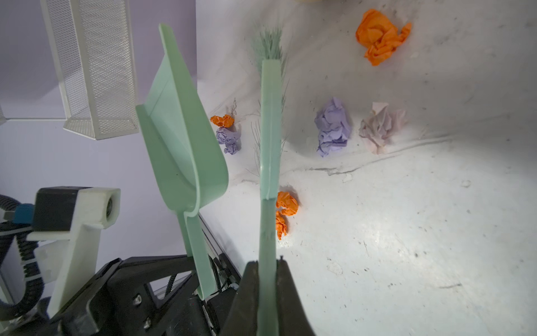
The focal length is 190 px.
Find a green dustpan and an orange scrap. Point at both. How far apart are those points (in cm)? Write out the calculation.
Green dustpan: pixel (174, 148), depth ≈ 22.5 cm
Orange scrap: pixel (377, 36), depth ≈ 13.4 cm
Difference across the image ≈ 20.0 cm
Depth difference = 22.5 − 13.4 = 9.1 cm
Distance = √(difference across the image² + depth difference²) = √(20.0² + 9.1²) = 22.0 cm
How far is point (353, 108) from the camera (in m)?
0.164
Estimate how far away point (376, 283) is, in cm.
16.7
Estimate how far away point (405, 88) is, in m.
0.134
